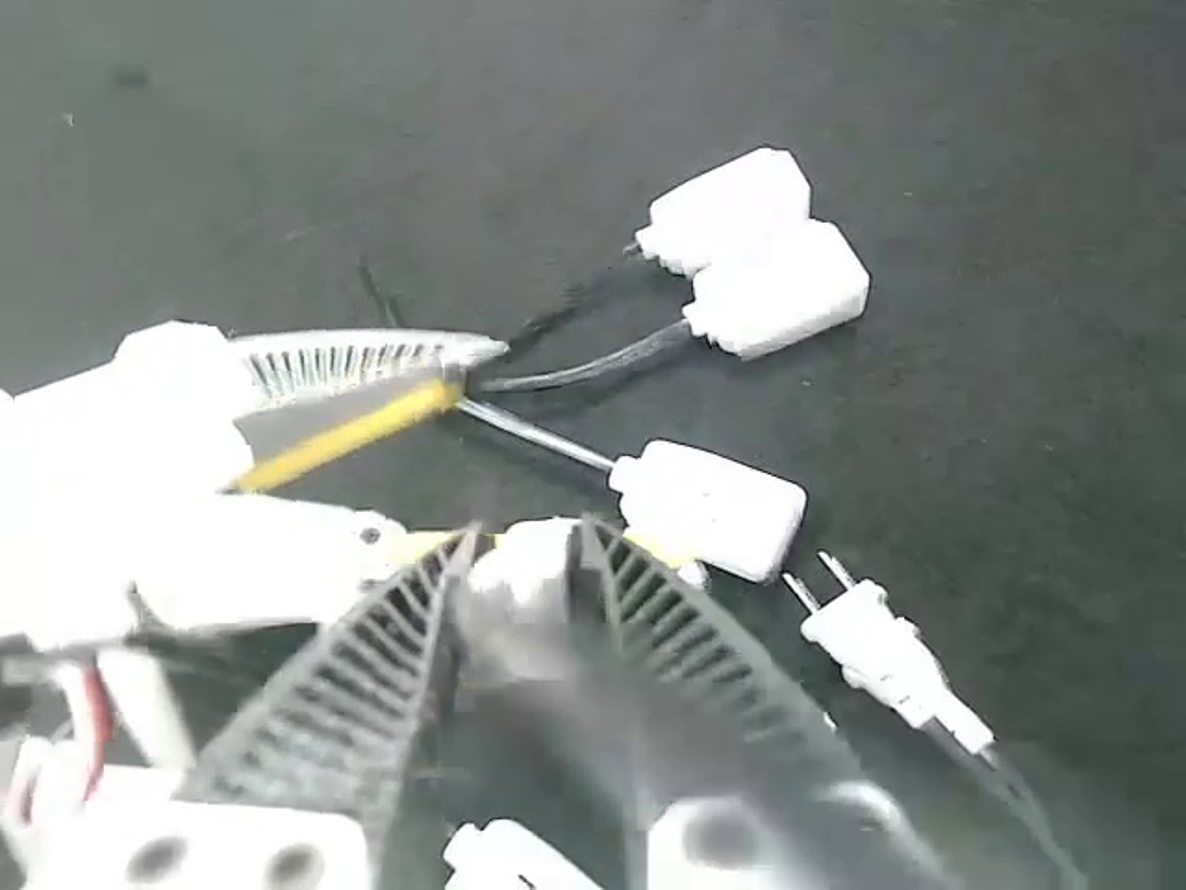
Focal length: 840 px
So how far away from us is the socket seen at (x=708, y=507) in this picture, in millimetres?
256 millimetres.
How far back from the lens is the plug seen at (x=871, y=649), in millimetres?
233 millimetres.
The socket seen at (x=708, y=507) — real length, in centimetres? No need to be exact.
6 centimetres.
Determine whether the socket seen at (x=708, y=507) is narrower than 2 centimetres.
No.
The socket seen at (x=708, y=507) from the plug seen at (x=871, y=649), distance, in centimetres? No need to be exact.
6 centimetres.
